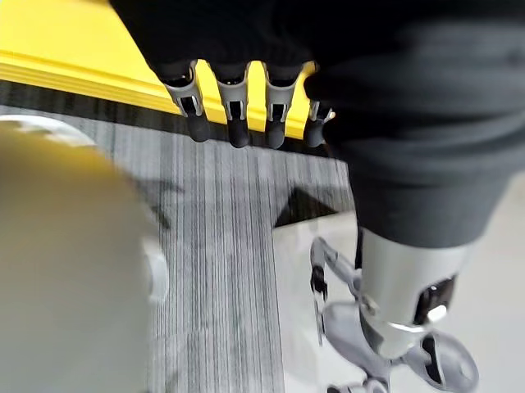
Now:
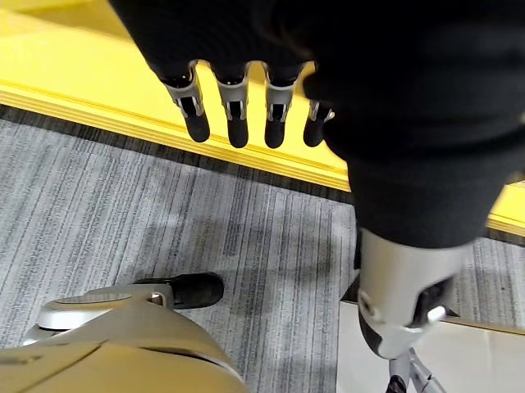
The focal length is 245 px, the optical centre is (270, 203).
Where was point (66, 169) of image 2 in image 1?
out of view
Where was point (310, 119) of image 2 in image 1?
on the gripper
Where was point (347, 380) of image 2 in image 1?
[284, 286]
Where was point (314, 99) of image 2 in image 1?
on the gripper
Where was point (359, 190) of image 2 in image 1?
on the gripper
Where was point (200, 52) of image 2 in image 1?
on the gripper
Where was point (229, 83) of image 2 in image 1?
on the gripper
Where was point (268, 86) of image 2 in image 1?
on the gripper
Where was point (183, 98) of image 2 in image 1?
on the gripper
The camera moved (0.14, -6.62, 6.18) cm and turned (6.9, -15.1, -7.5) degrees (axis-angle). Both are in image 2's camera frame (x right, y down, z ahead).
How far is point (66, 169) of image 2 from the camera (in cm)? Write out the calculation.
Same point in image 1: out of view, so can't triangulate
Depth by eye: about 52.3 cm
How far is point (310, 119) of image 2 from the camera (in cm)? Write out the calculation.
Same point in image 1: it moves with the camera, so can't triangulate
Depth by eye: about 15.1 cm
